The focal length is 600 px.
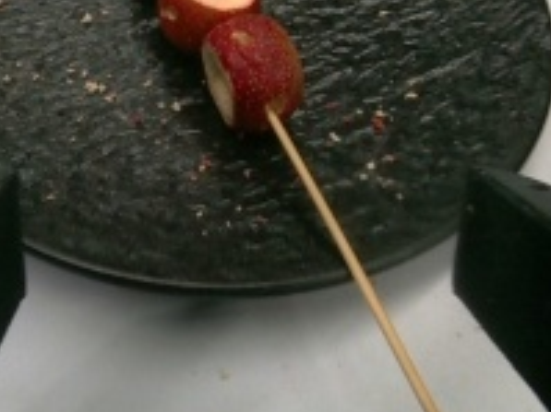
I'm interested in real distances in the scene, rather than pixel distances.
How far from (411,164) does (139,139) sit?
7.5 cm

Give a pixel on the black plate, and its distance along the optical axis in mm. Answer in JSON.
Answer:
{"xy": [4, 45], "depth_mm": 170}

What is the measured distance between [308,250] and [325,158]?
0.033 metres

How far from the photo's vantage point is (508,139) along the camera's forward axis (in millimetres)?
173

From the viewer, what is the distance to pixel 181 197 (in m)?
0.156

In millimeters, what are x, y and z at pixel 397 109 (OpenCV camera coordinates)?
(35, -29, 184)

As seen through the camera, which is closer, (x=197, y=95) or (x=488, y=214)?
(x=488, y=214)

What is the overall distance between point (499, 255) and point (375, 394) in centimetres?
7.2

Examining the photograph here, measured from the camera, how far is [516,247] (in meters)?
0.092

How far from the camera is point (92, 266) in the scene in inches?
5.22

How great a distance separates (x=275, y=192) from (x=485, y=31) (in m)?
0.090

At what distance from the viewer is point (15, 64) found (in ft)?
0.552

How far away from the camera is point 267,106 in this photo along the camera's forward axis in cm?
15.9

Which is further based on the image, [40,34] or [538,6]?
[538,6]

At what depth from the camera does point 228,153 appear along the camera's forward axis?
0.169 metres

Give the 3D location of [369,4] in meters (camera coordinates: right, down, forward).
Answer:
(0.031, -0.068, 0.207)

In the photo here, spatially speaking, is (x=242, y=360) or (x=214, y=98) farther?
(x=214, y=98)

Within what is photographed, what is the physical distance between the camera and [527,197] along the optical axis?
9.1 cm
